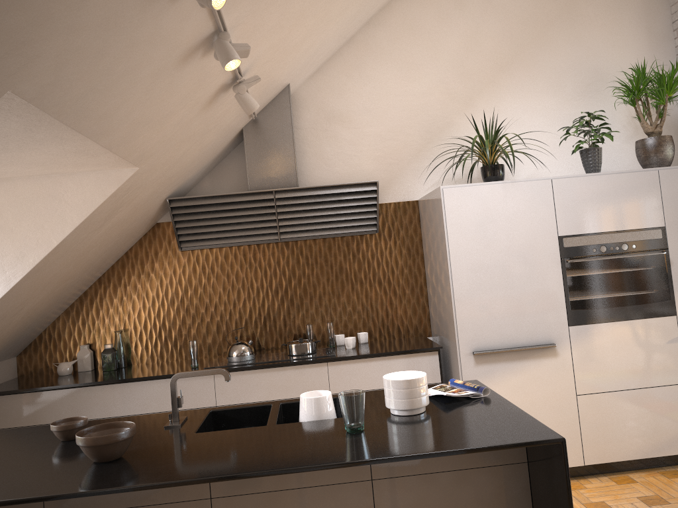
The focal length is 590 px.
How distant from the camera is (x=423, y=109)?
4710mm

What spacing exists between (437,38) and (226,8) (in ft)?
8.46

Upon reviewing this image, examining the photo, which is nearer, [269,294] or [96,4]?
[96,4]

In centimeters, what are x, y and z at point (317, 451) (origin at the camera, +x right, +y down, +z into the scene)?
(-7, 76, 201)

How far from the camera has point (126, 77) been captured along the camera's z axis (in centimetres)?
238

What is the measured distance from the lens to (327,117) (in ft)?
15.3

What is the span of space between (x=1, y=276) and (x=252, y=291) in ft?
5.85

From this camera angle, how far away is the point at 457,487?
2.22 m

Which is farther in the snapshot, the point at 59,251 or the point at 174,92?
the point at 59,251

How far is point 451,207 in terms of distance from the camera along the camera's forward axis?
3.87 meters

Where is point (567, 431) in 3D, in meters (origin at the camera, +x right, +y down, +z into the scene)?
(1.48, 1.32, 3.82)

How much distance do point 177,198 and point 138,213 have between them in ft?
1.09

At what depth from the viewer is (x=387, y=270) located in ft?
15.1

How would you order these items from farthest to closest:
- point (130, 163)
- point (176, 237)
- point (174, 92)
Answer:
point (176, 237) → point (130, 163) → point (174, 92)

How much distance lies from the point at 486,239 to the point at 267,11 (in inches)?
78.6

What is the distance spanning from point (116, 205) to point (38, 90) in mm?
1585

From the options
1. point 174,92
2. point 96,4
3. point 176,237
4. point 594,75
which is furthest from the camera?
point 594,75

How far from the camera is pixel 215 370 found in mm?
2599

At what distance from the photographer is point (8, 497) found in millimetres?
1829

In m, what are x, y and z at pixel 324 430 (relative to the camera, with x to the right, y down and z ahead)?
(-0.05, 0.77, 2.25)

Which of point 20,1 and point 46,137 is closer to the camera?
point 20,1

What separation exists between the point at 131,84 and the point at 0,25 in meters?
0.85

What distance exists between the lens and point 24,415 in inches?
150
